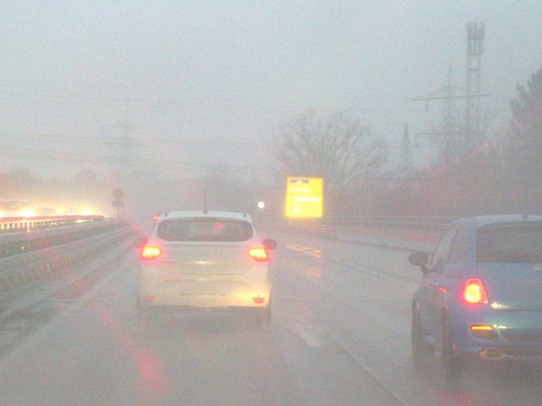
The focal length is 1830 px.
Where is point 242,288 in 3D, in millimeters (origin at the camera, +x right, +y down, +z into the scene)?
(-347, 1025, 22055)

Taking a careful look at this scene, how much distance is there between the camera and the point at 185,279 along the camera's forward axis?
2207 centimetres

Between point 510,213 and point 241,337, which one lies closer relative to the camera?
point 510,213

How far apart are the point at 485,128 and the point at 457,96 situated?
14.2 inches

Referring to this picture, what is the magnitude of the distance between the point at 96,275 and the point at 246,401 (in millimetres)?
2368

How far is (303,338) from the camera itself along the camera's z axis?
21.9m

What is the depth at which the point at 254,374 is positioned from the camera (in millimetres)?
22077

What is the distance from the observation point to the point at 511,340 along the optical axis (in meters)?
15.3

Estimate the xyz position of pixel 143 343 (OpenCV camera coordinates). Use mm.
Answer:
(-1529, 1678, 21984)

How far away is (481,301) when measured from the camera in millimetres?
15436

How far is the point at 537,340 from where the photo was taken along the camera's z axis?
1531 cm

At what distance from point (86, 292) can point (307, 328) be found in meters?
2.68

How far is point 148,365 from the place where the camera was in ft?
71.6

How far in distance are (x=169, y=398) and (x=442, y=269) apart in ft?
23.8

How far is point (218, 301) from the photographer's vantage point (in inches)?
864

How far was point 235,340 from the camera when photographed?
22.0 m

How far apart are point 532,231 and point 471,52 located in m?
1.60

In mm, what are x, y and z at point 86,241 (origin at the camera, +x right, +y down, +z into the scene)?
(-2188, 460, 21682)

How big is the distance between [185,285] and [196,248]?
1.55 ft

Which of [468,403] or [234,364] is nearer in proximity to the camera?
[468,403]

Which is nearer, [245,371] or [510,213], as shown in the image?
[510,213]
